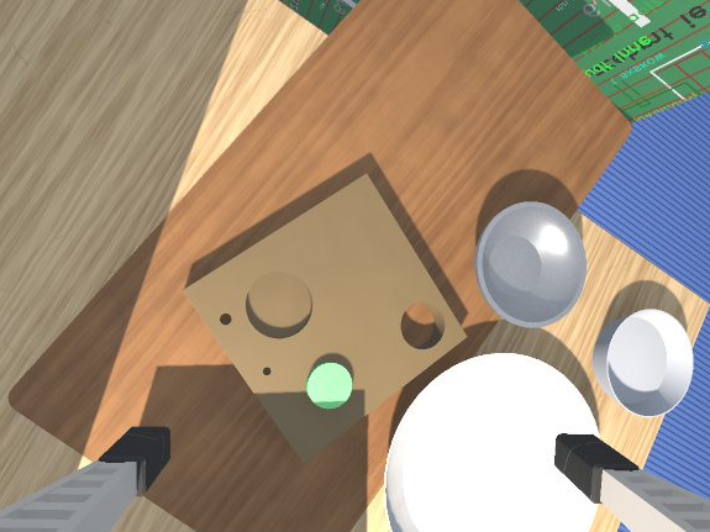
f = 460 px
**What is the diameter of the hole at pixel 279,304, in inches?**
2

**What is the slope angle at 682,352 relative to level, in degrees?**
70

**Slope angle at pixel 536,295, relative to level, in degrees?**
31

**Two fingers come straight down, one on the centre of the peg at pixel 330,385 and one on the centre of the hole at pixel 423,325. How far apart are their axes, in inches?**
3

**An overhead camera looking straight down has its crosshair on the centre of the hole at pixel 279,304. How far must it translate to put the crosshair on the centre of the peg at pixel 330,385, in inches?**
3

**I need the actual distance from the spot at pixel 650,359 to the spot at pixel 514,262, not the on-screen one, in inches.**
7

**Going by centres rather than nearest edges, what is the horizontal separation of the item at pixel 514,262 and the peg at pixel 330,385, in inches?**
7

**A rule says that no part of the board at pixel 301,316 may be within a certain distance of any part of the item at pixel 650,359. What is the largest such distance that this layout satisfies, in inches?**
5

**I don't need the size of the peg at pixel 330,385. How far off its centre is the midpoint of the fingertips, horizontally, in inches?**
2

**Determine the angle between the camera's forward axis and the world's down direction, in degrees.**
18

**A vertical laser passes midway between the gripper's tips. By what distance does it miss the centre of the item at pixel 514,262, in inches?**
9

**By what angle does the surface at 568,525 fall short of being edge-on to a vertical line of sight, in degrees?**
53

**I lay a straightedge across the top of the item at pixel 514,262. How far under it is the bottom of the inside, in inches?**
1

